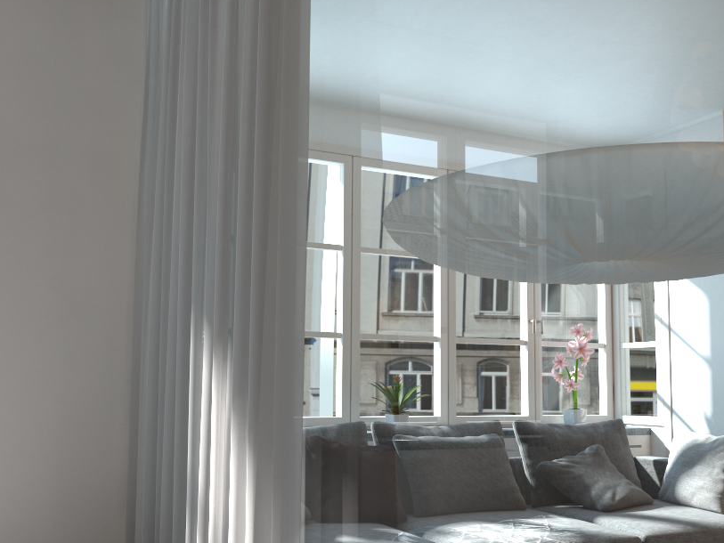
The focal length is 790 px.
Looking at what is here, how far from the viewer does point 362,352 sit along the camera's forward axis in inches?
61.2

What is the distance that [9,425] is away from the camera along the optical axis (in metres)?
2.95

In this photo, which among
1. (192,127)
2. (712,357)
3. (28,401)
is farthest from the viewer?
(28,401)

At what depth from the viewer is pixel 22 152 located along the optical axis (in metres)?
3.10

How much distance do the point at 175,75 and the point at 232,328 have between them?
1111 millimetres

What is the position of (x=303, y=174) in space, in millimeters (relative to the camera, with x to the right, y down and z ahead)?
(-126, -205, 1691)

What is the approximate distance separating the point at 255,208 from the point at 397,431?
686mm

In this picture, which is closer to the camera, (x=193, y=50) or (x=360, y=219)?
(x=360, y=219)

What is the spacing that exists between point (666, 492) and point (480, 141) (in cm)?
60

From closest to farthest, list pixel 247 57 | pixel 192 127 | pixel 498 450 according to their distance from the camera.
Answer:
pixel 498 450, pixel 247 57, pixel 192 127

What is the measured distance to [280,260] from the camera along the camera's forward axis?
1.66m

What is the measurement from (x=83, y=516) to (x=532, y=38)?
8.67ft

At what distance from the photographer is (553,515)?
3.39 ft

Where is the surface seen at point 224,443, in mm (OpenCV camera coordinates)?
(-351, 441, 1983)

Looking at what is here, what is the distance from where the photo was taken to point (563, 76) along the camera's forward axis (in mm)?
1090

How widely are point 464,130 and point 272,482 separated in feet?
2.61

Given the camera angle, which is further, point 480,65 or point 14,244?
point 14,244

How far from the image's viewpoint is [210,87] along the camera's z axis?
229cm

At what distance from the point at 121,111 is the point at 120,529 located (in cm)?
172

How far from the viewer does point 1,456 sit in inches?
115

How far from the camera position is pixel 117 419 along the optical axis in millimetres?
3134

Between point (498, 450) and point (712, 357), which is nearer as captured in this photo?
point (712, 357)

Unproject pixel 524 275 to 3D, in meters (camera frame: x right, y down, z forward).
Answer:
(0.23, 0.01, 1.13)
